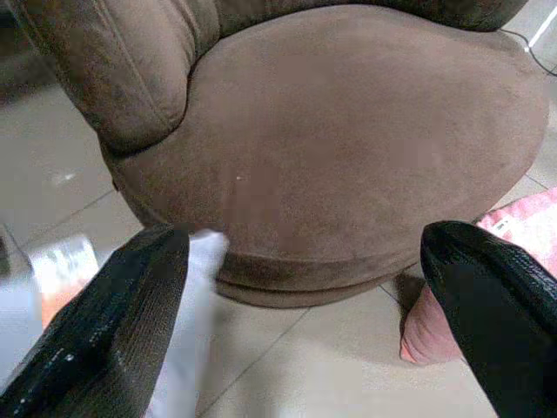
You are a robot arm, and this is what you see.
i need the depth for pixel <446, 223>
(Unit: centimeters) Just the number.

9.2

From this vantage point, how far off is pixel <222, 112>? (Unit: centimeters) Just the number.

53.6

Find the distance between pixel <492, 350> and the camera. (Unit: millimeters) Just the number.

74

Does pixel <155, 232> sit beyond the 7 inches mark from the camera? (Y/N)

N

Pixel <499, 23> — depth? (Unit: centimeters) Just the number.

69.6

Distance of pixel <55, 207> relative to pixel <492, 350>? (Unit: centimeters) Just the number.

101.5

